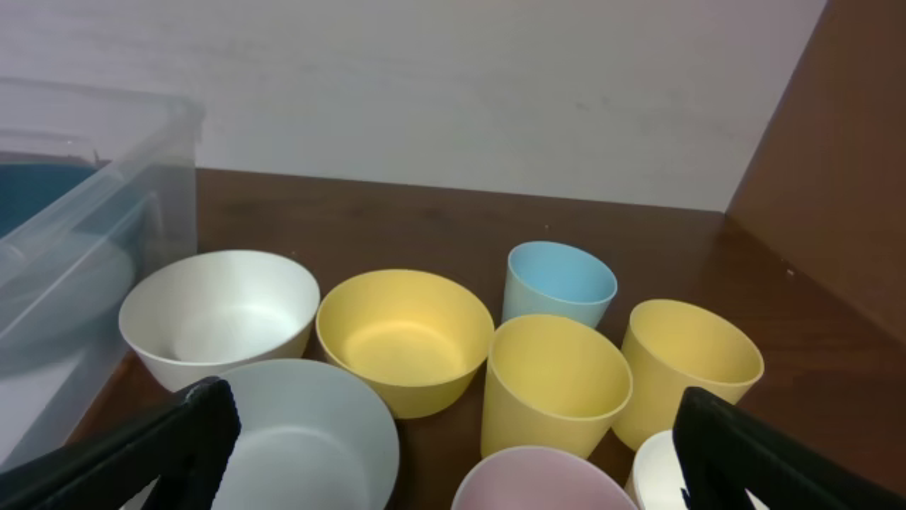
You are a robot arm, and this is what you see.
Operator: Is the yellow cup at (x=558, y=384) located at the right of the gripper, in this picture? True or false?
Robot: true
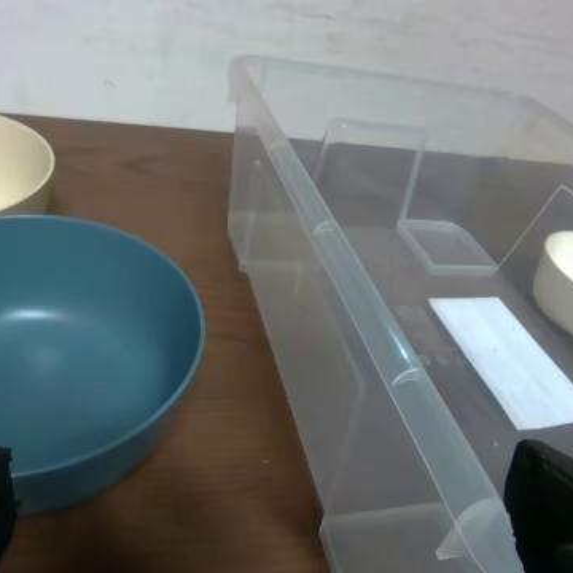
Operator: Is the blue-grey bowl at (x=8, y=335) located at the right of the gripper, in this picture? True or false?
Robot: false
